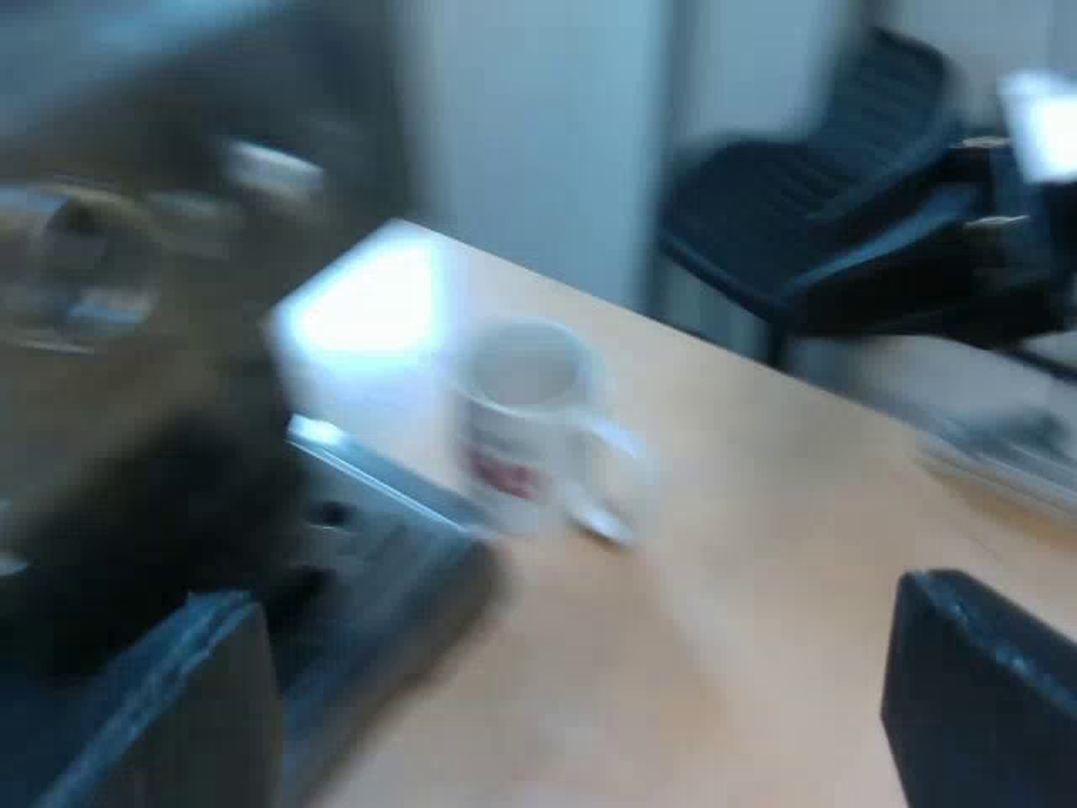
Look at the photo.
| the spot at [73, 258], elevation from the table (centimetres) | 29 |
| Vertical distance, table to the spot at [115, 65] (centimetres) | 33 |
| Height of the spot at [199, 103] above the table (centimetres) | 31 |
